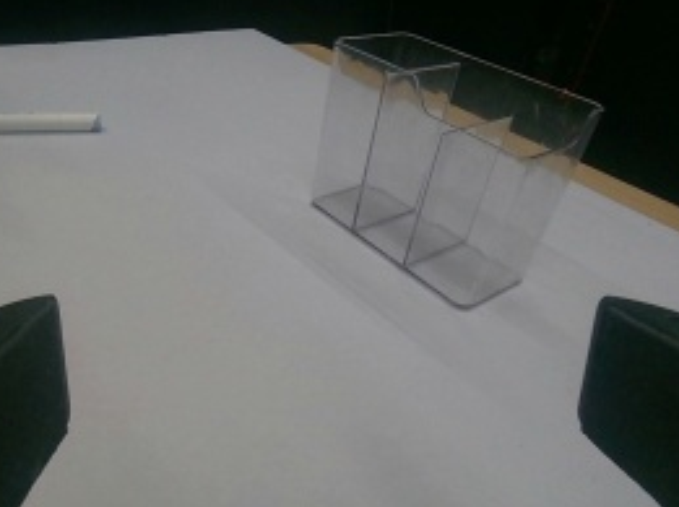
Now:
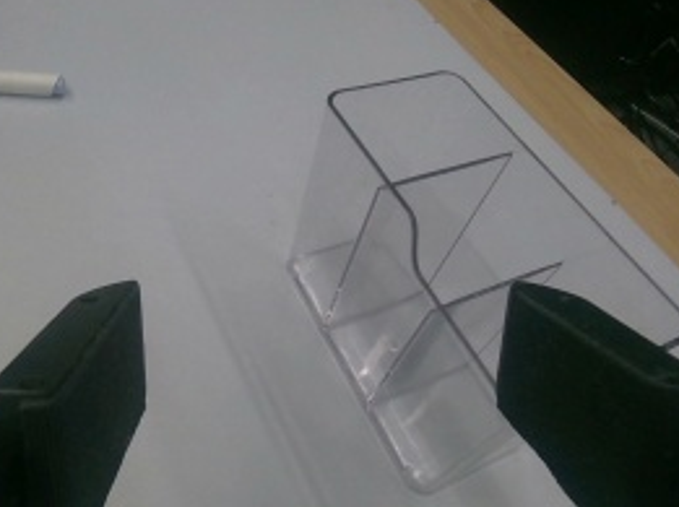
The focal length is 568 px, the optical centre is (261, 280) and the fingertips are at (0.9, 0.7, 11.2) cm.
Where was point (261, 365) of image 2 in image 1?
[311, 253]
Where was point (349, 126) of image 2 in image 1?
[357, 52]
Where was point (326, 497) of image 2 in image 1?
[395, 318]
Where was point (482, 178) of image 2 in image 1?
[449, 79]
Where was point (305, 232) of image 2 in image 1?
[319, 185]
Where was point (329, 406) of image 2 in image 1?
[375, 273]
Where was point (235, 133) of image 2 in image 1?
[243, 141]
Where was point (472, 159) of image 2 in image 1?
[439, 68]
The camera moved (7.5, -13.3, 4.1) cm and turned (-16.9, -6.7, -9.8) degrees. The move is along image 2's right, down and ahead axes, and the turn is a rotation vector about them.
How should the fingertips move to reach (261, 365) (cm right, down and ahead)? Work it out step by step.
In image 1: (311, 253)
Lens distortion: small
Corrected for the turn = (311, 253) rotated by (16.9, 6.7, 9.8) degrees = (403, 92)
Parallax in y = 92 − 365 = -273 px
Pixels from centre = 92 − 280 = -188 px
Depth = (focal length × move down − pixels from centre × move ahead) ÷ parallax = (568 × (-13.3) − (-188) × 4.1) ÷ (-273) = (-7554.4 − (-770.8)) ÷ (-273) = -6783.6 ÷ (-273) = 24.8 cm
Right of the camera = (x − centre x) × depth ÷ focal length = (261 − 261) × 24.8 ÷ 568 = 0.0 cm
Down from the camera = (y − centre y) × depth ÷ focal length = (365 − 280) × 24.8 ÷ 568 = 3.7 cm
Offset = (right, down, depth) − fingertips = (0.0, 3.7, 24.8) − (0.9, 0.7, 11.2) = (-0.9, 3.0, 13.6) cm
Would closing now pinch that exact spot? no
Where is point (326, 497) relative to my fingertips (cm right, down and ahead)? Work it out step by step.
In image 1: (395, 318)
Lens distortion: small
Corrected for the turn = (395, 318) rotated by (16.9, 6.7, 9.8) degrees = (477, 177)
Parallax in y = 177 − 497 = -320 px
Pixels from centre = 177 − 280 = -103 px
Depth = (focal length × move down − pixels from centre × move ahead) ÷ parallax = (568 × (-13.3) − (-103) × 4.1) ÷ (-320) = (-7554.4 − (-422.3)) ÷ (-320) = -7132.1 ÷ (-320) = 22.3 cm
Right of the camera = (x − centre x) × depth ÷ focal length = (326 − 261) × 22.3 ÷ 568 = 2.6 cm
Down from the camera = (y − centre y) × depth ÷ focal length = (497 − 280) × 22.3 ÷ 568 = 8.5 cm
Offset = (right, down, depth) − fingertips = (2.6, 8.5, 22.3) − (0.9, 0.7, 11.2) = (1.7, 7.8, 11.1) cm
Would closing now pinch that exact spot? no
